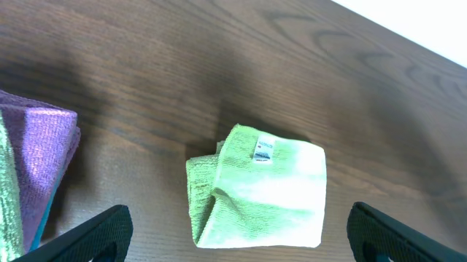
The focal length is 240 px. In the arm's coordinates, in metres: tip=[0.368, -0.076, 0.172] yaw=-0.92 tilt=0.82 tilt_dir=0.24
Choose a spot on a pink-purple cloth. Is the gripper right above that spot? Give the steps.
Pink-purple cloth: at (42, 129)
Where the gripper would land: (167, 204)
Offset right in the picture ~ -0.100 m
Offset up in the picture ~ 0.051 m
Picture right, in the arm's axes = (cos(yaw), sin(yaw)) = (cos(-0.92), sin(-0.92)) = (0.606, -0.796)
Picture up, in the arm's axes = (-sin(yaw), cos(yaw)) = (0.796, 0.606)
Move = offset right * picture right + offset up * picture up = -0.100 * (0.606, -0.796) + 0.051 * (0.796, 0.606) = (-0.020, 0.111) m
Goal = tip + move = (0.368, -0.076) + (-0.020, 0.111) = (0.348, 0.035) m
Length of the move = sqrt((-0.020)**2 + 0.111**2) = 0.113 m
Lined up (within 0.02 m)? 0.113 >= 0.02, so no
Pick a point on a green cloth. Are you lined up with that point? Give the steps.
Green cloth: at (257, 200)
Where the gripper would land: (167, 204)
Offset right in the picture ~ 0.087 m
Offset up in the picture ~ 0.005 m
Picture right, in the arm's axes = (cos(yaw), sin(yaw)) = (cos(-0.92), sin(-0.92)) = (0.606, -0.796)
Picture up, in the arm's axes = (-sin(yaw), cos(yaw)) = (0.796, 0.606)
Move = offset right * picture right + offset up * picture up = 0.087 * (0.606, -0.796) + 0.005 * (0.796, 0.606) = (0.057, -0.066) m
Goal = tip + move = (0.368, -0.076) + (0.057, -0.066) = (0.425, -0.142) m
Length of the move = sqrt(0.057**2 + (-0.066)**2) = 0.087 m
Lined up (within 0.02 m)? 0.087 >= 0.02, so no
